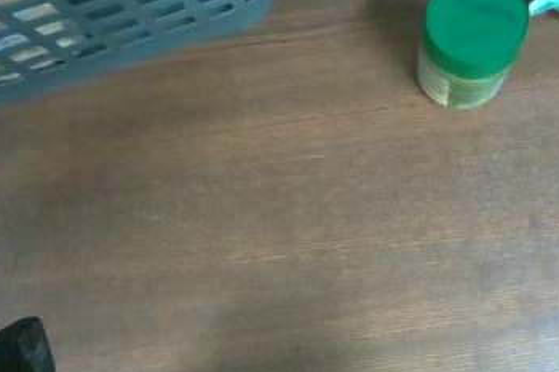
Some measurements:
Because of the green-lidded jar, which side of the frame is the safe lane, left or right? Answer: left
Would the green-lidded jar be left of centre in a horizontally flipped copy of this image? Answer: yes
